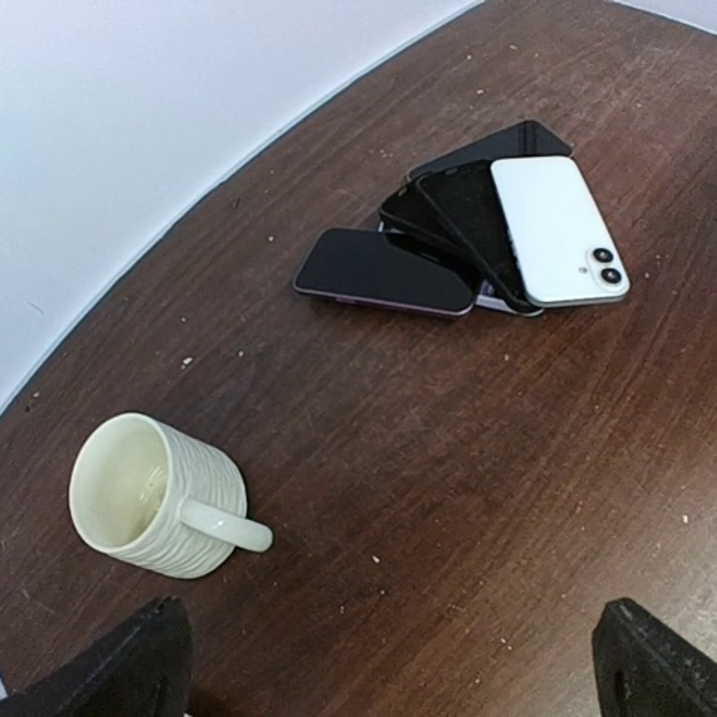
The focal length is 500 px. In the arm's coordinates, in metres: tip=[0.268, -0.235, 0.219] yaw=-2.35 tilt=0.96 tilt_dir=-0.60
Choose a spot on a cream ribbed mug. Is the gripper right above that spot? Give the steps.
Cream ribbed mug: at (174, 496)
Where the gripper would land: (482, 629)
Error right in the picture ≈ -0.160 m
Error up in the picture ≈ 0.068 m
Picture right, in the arm's axes = (cos(yaw), sin(yaw)) = (cos(-2.35), sin(-2.35)) = (-0.703, -0.711)
Picture up, in the arm's axes = (-sin(yaw), cos(yaw)) = (0.711, -0.703)
Move = error right × picture right + error up × picture up = -0.160 × (-0.703, -0.711) + 0.068 × (0.711, -0.703) = (0.161, 0.066) m
Target = tip + move = (0.268, -0.235) + (0.161, 0.066) = (0.429, -0.169) m
Distance to move = √(0.161² + 0.066²) = 0.174 m
Lined up (within 0.02 m)? 0.174 ≥ 0.02, so no
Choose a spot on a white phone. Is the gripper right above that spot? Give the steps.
White phone: at (569, 260)
Where the gripper would land: (482, 629)
Error right in the picture ≈ 0.080 m
Error up in the picture ≈ 0.217 m
Picture right, in the arm's axes = (cos(yaw), sin(yaw)) = (cos(-2.35), sin(-2.35)) = (-0.703, -0.711)
Picture up, in the arm's axes = (-sin(yaw), cos(yaw)) = (0.711, -0.703)
Move = error right × picture right + error up × picture up = 0.080 × (-0.703, -0.711) + 0.217 × (0.711, -0.703) = (0.098, -0.209) m
Target = tip + move = (0.268, -0.235) + (0.098, -0.209) = (0.366, -0.444) m
Distance to move = √(0.098² + (-0.209)²) = 0.231 m
Lined up (within 0.02 m)? 0.231 ≥ 0.02, so no
